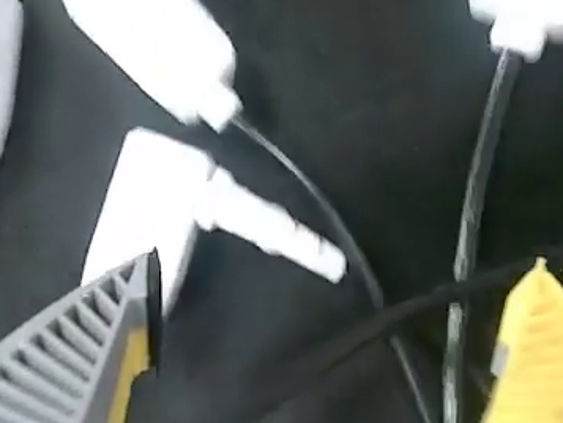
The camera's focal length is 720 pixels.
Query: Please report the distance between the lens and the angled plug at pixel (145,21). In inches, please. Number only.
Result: 6.7
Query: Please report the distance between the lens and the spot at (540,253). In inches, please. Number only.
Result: 7.4
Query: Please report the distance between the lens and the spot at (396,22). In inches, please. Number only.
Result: 7.5
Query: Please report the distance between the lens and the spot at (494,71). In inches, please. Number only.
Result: 7.5
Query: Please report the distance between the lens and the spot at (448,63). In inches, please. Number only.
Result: 7.5
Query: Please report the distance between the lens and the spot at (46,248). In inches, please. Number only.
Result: 7.8
